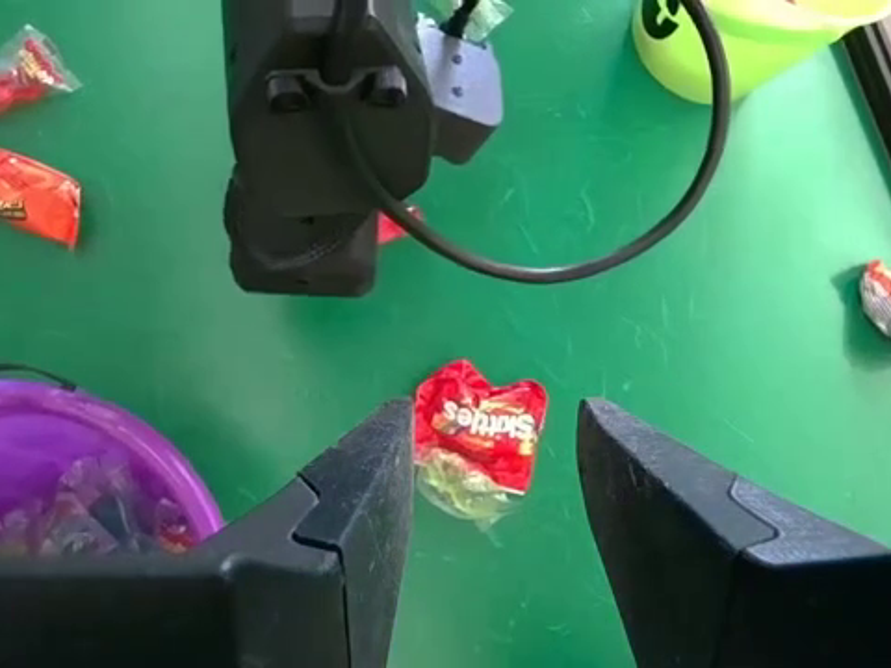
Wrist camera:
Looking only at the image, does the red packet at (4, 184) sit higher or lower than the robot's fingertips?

higher

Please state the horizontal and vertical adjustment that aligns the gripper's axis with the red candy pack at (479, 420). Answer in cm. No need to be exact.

right: 1; down: 12

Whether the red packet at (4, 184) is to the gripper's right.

no

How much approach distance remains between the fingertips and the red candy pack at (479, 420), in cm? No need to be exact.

22

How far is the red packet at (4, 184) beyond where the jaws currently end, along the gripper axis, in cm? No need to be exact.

24

